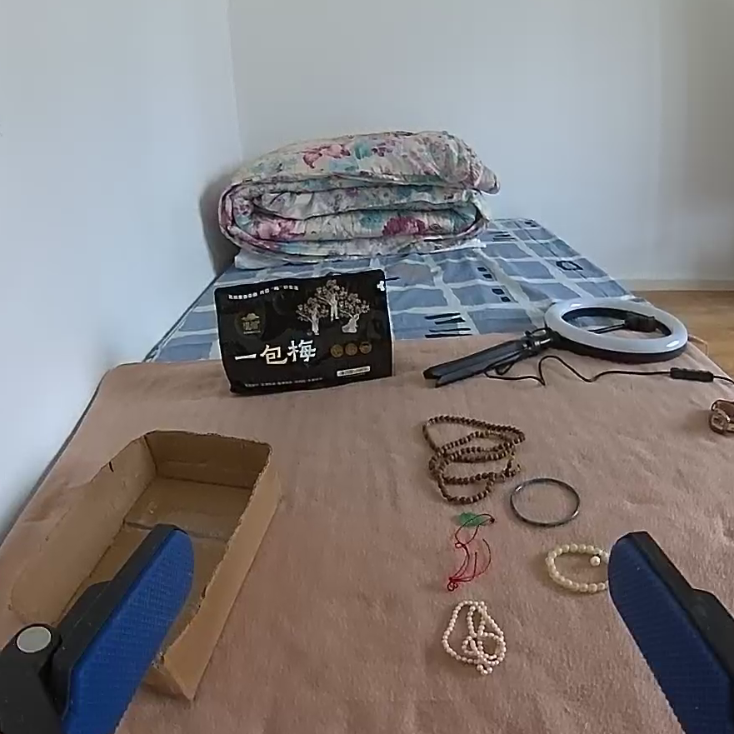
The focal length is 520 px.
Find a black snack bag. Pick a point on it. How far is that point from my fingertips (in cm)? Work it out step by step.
Where the fingertips would meet: pixel (395, 522), depth: about 13.1 cm
Black snack bag: pixel (285, 333), depth: about 68.6 cm
Ahead = object depth - fingertip depth = 68.6 - 13.1 = 55.5 cm
Right of the fingertips: about -15.0 cm
Down from the fingertips: about -10.9 cm
Total distance = sqrt(ahead^2 + right^2 + down^2) = sqrt(55.5^2 + (-15.0)^2 + (-10.9)^2) = 58.5 cm
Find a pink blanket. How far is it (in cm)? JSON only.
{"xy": [332, 728], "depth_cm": 29.7}
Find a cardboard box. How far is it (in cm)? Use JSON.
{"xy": [207, 484], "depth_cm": 52.6}
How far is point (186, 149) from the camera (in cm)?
111.6
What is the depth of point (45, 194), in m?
0.573
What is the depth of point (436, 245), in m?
1.360
